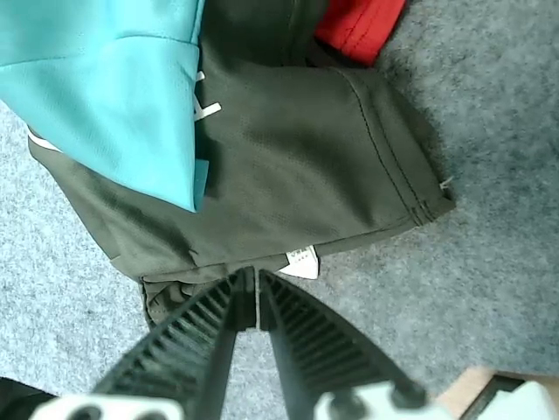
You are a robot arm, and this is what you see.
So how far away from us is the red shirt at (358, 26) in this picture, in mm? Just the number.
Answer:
204
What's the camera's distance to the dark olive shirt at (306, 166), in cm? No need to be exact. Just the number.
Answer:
18
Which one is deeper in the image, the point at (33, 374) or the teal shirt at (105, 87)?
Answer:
point at (33, 374)
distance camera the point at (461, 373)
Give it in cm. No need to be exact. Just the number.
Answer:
20
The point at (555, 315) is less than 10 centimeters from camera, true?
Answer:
No.
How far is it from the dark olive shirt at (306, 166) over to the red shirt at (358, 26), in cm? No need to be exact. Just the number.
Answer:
8
